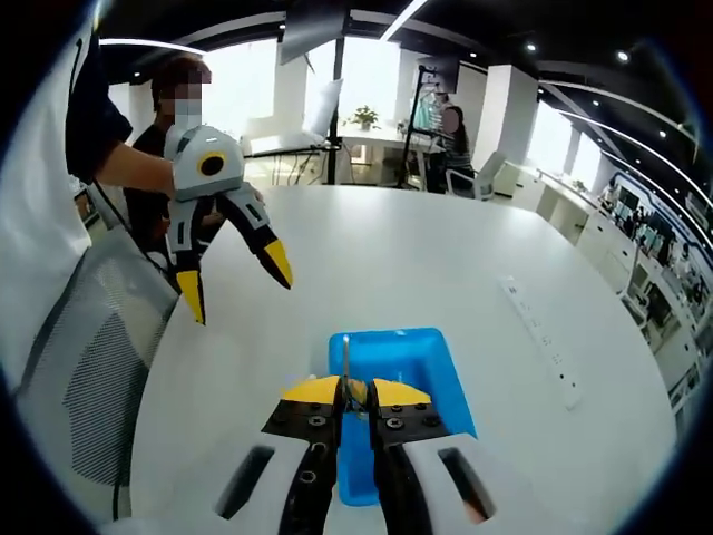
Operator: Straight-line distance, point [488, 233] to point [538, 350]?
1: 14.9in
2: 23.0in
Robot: 1
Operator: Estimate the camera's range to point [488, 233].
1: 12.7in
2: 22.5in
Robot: 2
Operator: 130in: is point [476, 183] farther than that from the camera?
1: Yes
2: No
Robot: 2
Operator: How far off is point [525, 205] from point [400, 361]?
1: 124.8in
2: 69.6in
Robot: 1
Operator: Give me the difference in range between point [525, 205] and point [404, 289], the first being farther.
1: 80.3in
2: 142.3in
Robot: 1
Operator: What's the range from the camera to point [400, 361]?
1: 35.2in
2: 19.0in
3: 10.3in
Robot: 3
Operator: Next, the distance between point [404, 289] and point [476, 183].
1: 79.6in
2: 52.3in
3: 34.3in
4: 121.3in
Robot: 1
